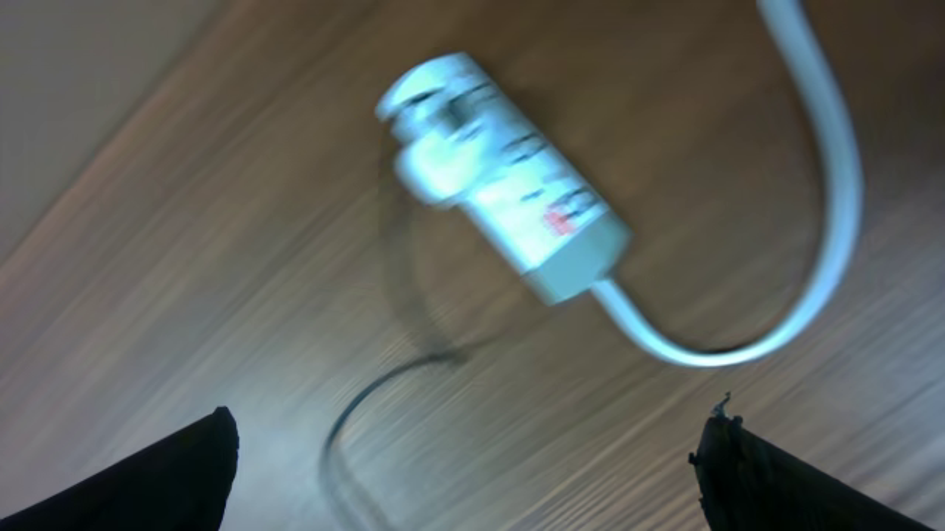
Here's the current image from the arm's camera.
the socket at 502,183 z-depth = 0.337 m
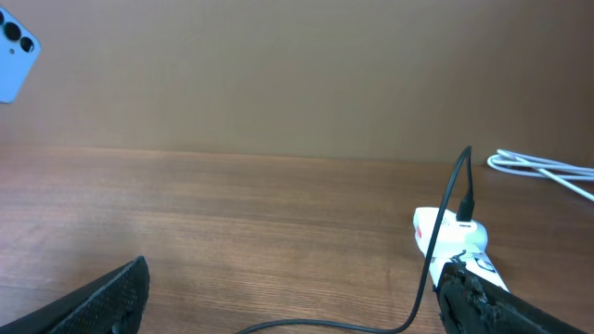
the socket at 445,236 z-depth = 0.324 m
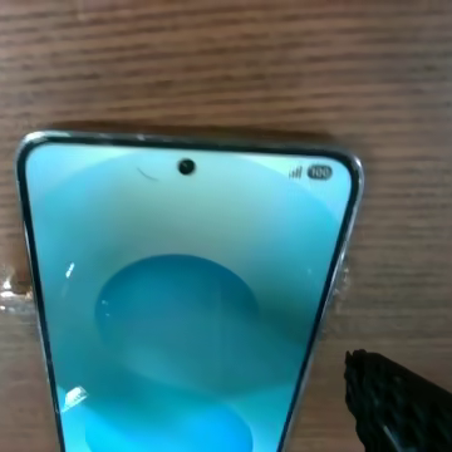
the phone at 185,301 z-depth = 0.099 m
